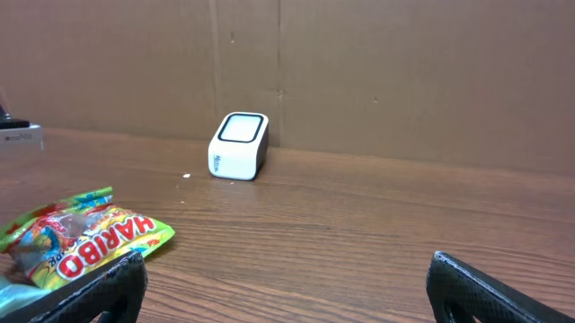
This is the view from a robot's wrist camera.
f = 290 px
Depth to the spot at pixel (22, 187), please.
49.6 centimeters
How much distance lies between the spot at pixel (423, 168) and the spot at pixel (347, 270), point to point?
33.0 centimeters
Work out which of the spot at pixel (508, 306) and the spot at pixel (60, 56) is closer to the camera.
the spot at pixel (508, 306)
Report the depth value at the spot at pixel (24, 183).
50.6 centimeters
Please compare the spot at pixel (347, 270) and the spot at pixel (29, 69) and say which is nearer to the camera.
the spot at pixel (347, 270)
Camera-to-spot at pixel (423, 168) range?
56.9 centimeters
